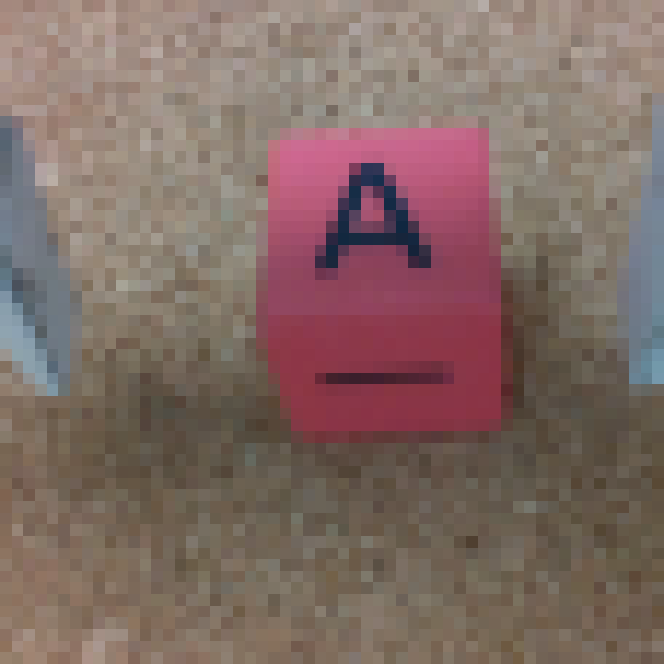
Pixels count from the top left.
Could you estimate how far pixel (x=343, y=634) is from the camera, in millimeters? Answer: Roughly 177 mm from the viewpoint.
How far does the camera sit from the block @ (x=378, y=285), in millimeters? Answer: That's 165 mm.
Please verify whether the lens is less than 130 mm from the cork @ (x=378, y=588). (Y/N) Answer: N.
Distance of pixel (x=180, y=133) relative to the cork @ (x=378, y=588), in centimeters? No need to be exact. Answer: 10 cm or so.
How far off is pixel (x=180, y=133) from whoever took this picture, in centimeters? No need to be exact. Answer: It's about 24 cm away.
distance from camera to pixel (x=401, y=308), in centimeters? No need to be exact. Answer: Estimated at 16 cm.
